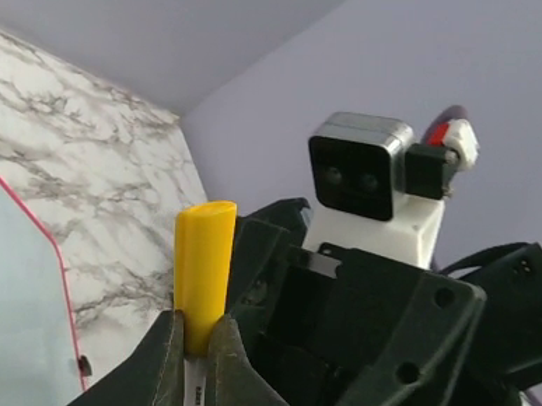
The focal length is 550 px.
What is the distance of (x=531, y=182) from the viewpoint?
81.6cm

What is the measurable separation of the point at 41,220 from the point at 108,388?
57.2cm

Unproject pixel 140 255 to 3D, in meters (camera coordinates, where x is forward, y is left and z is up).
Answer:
(0.744, 0.180, -0.072)

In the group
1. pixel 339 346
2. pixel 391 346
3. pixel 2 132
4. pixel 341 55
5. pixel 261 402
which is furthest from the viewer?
pixel 341 55

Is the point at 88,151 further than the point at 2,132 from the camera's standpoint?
Yes

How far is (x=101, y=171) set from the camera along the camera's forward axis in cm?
76.5

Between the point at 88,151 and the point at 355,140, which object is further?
the point at 88,151

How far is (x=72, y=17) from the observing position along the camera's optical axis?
2.536 feet

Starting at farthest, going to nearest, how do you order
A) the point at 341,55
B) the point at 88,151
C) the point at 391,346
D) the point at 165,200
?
the point at 341,55
the point at 165,200
the point at 88,151
the point at 391,346

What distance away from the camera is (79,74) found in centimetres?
84.4

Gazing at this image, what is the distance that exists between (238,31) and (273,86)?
123 millimetres

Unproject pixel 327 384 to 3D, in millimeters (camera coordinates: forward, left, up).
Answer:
(233, -24, -78)

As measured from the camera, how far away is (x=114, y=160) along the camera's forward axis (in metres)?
0.808

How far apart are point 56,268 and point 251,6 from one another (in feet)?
1.840

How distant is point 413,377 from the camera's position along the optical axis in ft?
0.644

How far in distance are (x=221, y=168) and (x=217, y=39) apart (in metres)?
0.232

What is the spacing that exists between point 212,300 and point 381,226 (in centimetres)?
14.0

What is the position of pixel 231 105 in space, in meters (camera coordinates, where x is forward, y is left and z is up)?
(1.063, 0.076, 0.182)

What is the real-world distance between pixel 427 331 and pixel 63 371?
0.363m

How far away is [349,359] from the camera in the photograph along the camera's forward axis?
23.0cm

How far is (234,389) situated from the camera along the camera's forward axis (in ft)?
0.302

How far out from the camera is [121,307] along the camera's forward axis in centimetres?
65.2

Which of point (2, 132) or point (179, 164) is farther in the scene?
point (179, 164)
